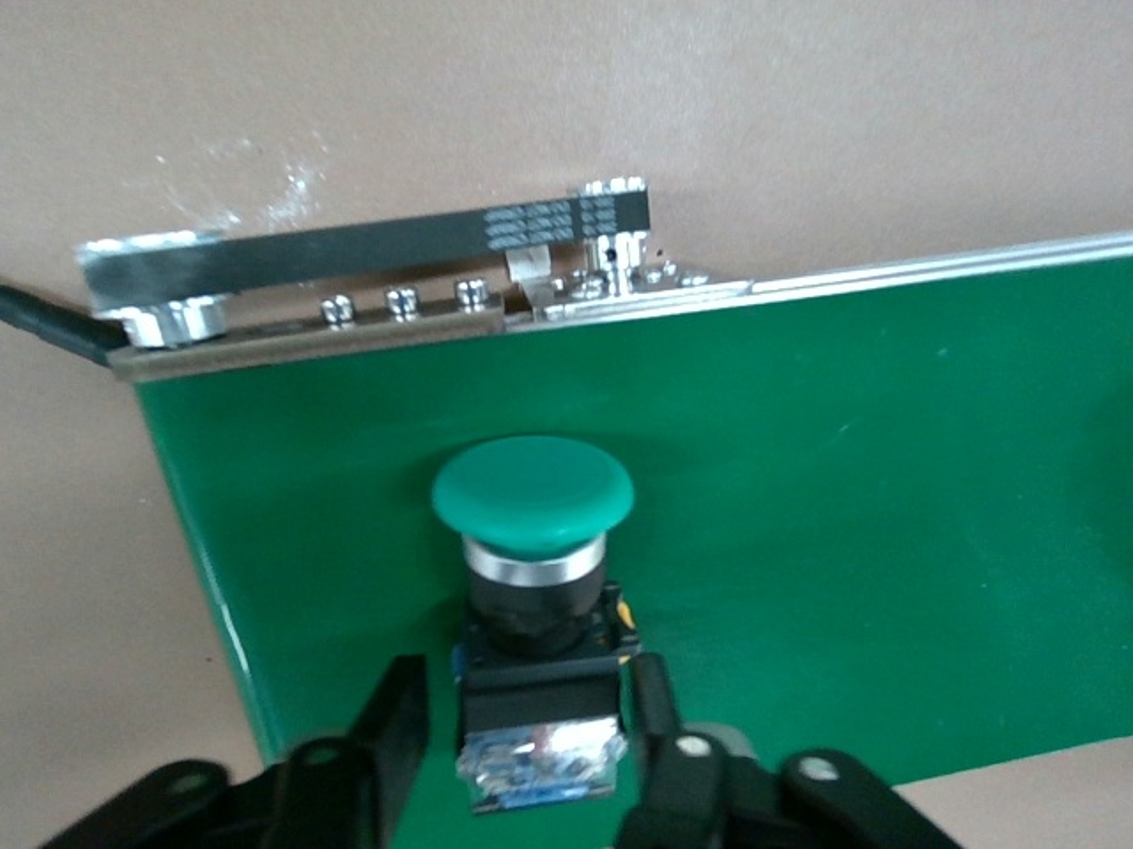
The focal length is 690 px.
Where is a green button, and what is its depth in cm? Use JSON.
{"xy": [533, 496], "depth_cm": 12.9}
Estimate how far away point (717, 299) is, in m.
0.15
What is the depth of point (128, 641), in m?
0.23
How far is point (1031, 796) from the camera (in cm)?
31.6
